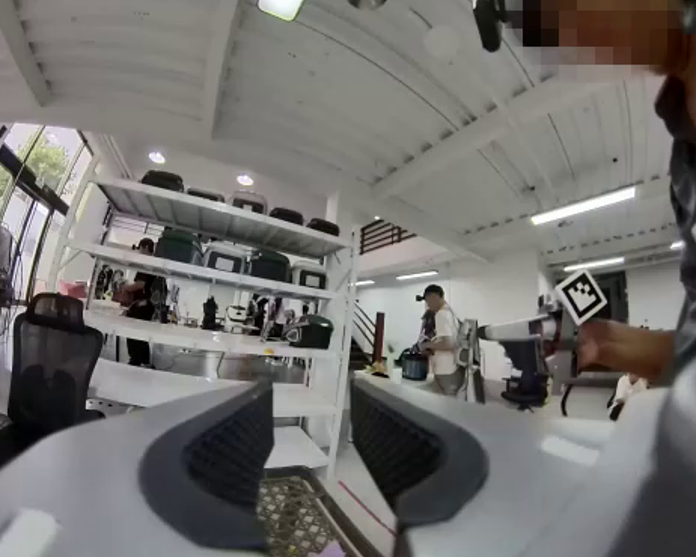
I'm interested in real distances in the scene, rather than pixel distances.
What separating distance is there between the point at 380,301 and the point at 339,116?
558.0 cm

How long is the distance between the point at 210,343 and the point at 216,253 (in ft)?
2.025

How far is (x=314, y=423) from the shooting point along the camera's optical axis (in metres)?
1.864

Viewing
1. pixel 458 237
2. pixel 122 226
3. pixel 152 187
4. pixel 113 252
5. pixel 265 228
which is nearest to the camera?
pixel 113 252

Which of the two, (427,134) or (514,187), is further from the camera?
(514,187)

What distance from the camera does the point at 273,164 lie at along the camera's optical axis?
2028 mm

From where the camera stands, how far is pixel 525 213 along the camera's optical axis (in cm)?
294.2

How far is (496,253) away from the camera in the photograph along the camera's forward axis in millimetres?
4556

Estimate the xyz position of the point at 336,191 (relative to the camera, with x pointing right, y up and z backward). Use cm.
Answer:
(-11.2, 96.9, -242.1)

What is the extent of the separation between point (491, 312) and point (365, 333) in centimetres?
317.9

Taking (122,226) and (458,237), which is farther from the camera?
(122,226)

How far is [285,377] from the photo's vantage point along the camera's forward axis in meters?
3.518

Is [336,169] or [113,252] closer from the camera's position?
[113,252]

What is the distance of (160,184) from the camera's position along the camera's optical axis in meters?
1.139

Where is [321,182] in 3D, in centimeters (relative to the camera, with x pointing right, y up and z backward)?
(-27.2, 104.9, -233.6)

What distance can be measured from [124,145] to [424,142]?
22.845 feet

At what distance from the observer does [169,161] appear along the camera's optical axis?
434.6 centimetres

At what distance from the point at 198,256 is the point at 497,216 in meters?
3.875

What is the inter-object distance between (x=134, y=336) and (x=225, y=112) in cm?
195.6

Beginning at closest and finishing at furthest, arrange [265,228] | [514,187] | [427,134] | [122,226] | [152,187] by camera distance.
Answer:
[152,187] → [265,228] → [427,134] → [514,187] → [122,226]

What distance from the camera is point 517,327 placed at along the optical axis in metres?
0.289

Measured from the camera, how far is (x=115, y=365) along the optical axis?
108.8 cm

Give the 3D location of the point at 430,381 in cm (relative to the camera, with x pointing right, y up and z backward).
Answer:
(77.6, -95.4, -197.9)
